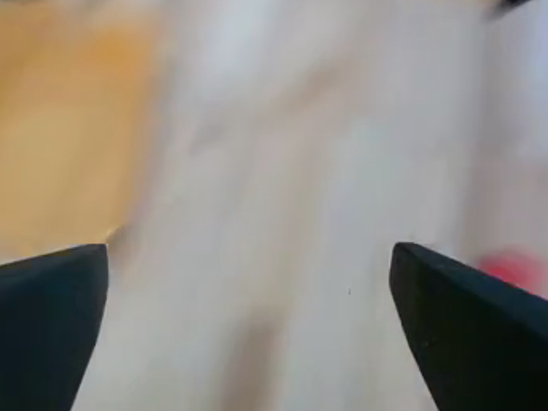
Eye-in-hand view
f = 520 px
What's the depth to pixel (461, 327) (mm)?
88 mm
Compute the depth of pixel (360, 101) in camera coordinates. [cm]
38.6 cm
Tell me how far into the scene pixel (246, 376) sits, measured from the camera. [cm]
30.2 cm
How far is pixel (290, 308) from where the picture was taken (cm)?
32.2 cm
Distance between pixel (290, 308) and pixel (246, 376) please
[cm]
4.9 cm
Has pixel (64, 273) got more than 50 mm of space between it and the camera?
yes
